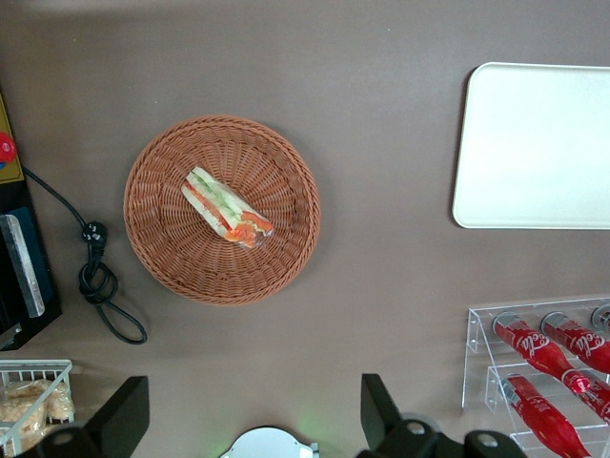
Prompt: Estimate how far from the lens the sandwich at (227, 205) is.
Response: The sandwich at (227, 205) sits 544 mm from the camera.

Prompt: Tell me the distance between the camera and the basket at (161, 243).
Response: The estimated depth of the basket at (161, 243) from the camera is 586 mm.

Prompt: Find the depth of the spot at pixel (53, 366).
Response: From the viewpoint of this photo, the spot at pixel (53, 366) is 641 mm away.

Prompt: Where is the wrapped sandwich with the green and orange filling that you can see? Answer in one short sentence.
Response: The wrapped sandwich is in the round wicker basket.

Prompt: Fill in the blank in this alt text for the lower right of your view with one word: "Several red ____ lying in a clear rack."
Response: bottles

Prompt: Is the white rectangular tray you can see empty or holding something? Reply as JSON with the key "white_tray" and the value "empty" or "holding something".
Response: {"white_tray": "empty"}

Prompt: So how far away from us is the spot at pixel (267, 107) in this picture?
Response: The spot at pixel (267, 107) is at a depth of 580 mm.

